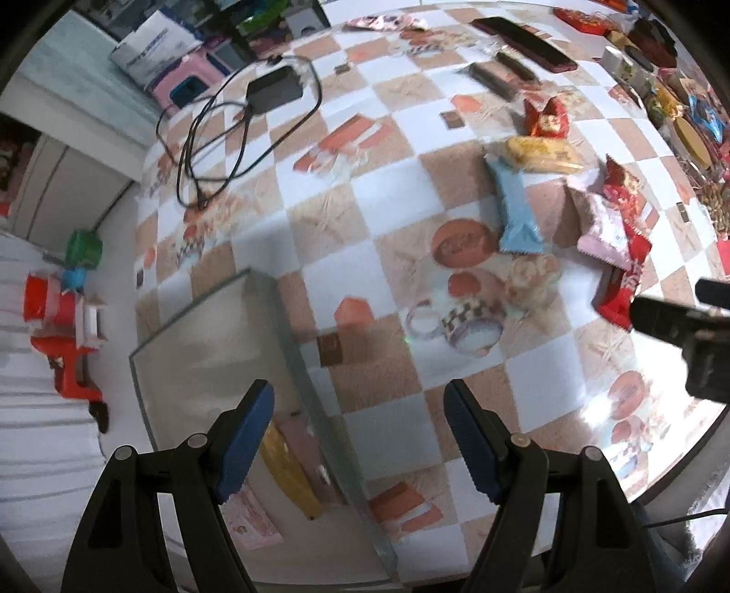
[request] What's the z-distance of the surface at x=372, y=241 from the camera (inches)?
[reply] 9.1 in.
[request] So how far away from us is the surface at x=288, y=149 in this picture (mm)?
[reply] 267 mm.
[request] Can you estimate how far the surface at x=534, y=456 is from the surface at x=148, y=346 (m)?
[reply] 0.342 m.
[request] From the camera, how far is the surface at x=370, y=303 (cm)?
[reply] 22.4 cm.
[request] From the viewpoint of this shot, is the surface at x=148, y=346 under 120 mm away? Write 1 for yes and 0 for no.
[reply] 0
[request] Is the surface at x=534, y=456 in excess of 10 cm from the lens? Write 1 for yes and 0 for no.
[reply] 0
